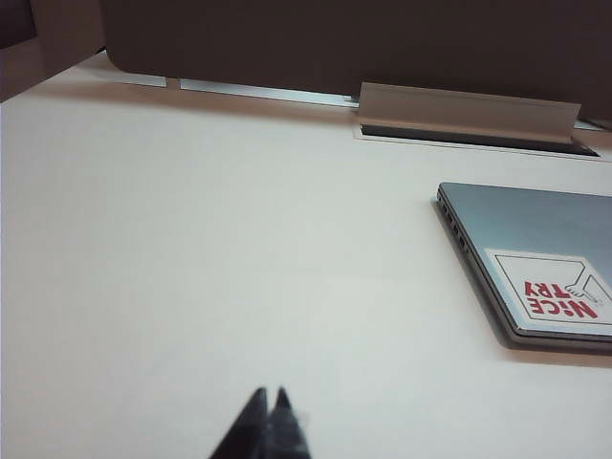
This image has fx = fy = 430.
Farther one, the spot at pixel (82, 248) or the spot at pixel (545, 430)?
the spot at pixel (82, 248)
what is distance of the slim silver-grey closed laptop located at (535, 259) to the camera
37.5 centimeters
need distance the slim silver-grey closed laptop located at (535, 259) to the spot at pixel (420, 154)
27.5 centimeters
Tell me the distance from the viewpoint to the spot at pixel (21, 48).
110.9 centimeters
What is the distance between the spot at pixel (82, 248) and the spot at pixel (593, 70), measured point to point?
78.8 centimeters
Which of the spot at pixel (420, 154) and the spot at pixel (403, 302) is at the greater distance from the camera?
the spot at pixel (420, 154)
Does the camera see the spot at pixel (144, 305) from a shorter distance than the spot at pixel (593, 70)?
yes
